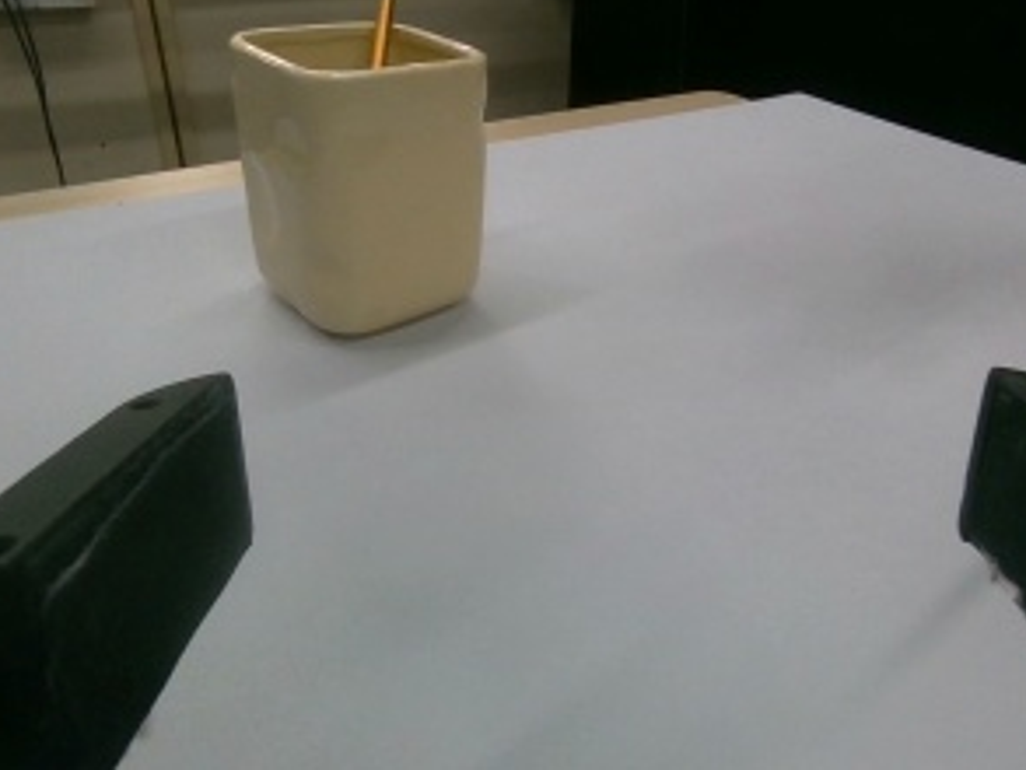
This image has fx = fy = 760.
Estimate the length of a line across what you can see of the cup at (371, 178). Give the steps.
Actual span ≈ 9.6 cm
Edge pixels: (246, 178), (481, 178)
Apparent span = 481 - 246 = 235 px
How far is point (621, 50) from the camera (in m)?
1.479
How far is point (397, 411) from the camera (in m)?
0.283
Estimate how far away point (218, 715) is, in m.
0.181
